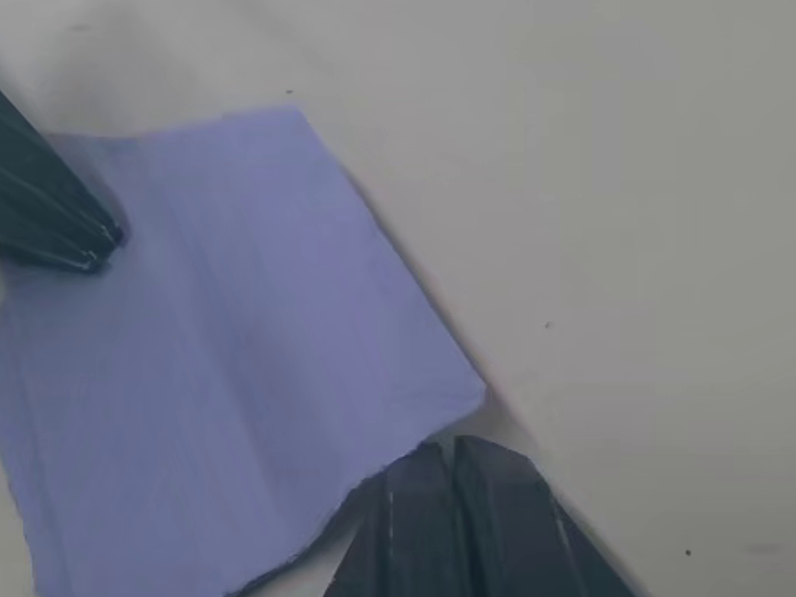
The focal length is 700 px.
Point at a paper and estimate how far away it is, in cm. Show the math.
Location: (192, 400)
Edges: (8, 469), (368, 213)
Span in the image = √((368 − 8)² + (469 − 213)²) = 442 px
Real span ≈ 7.7 cm
Depth = focal length × real span / span in the image = 700 × 7.7 / 442 = 12.2 cm
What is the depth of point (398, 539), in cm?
7.2
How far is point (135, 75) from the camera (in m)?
0.17
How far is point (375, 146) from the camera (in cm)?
13.3
